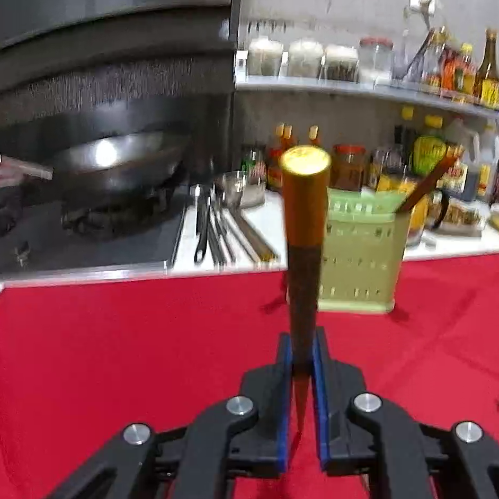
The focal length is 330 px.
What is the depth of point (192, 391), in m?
0.28
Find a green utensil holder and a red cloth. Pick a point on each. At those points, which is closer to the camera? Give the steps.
Green utensil holder: pixel (365, 237), depth ~ 36.0 cm
Red cloth: pixel (59, 366), depth ~ 27.4 cm
Comparison: 27.4 < 36.0
Closer to the camera: red cloth
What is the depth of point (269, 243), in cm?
57.6
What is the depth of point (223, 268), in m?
0.48
